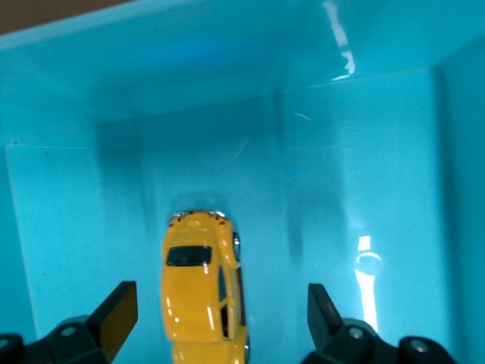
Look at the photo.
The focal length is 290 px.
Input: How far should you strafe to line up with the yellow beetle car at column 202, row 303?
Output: left: 1.3 centimetres
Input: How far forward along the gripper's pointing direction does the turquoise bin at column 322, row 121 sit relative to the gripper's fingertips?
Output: 2.1 centimetres
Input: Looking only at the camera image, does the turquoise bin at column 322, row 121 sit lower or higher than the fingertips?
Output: higher
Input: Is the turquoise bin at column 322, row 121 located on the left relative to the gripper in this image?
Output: nope
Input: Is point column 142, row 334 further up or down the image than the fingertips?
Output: down
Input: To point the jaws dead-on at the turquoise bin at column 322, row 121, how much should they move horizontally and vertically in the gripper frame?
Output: right: 5.7 centimetres, up: 9.4 centimetres
